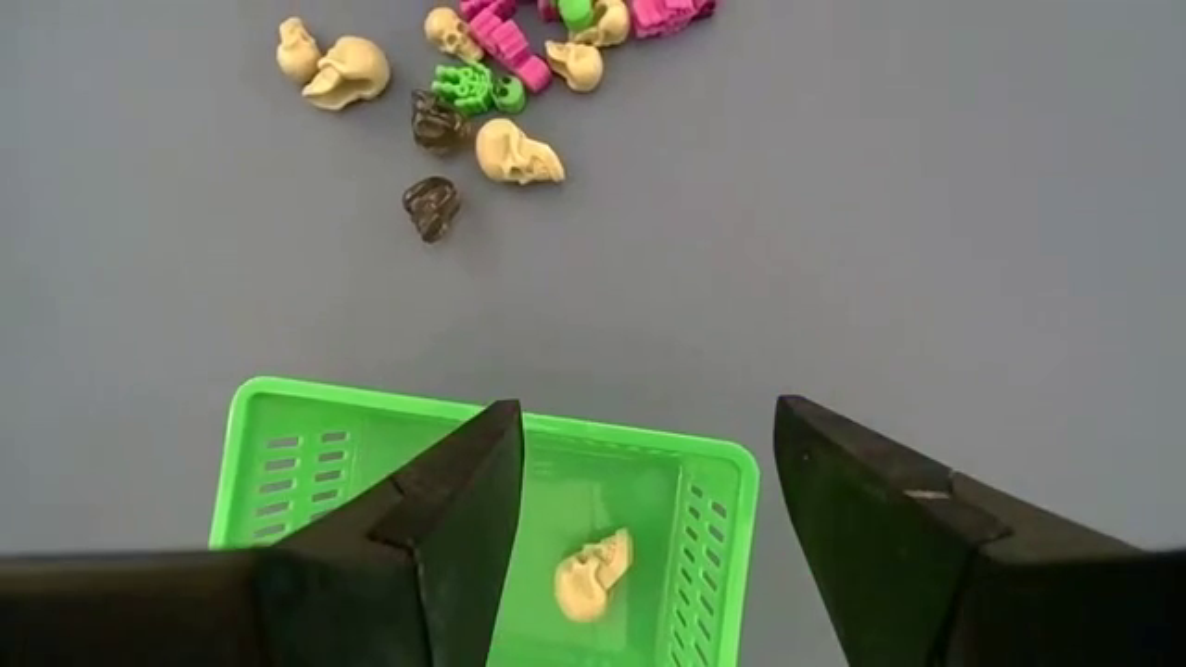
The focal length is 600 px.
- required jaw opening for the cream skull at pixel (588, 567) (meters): 0.019
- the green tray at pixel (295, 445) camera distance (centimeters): 19.5
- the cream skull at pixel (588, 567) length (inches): 1.2
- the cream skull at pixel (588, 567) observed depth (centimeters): 19.9
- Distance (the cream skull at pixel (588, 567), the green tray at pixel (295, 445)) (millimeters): 104
